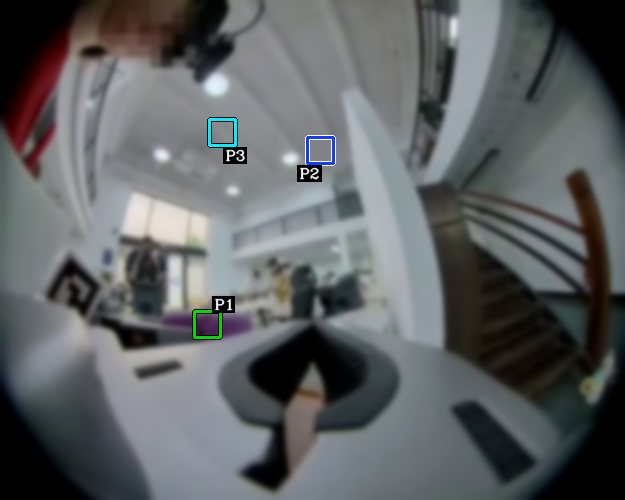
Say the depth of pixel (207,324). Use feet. 0.5 feet
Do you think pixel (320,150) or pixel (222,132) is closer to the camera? pixel (222,132)
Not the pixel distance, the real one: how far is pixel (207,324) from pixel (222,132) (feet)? 17.9 feet
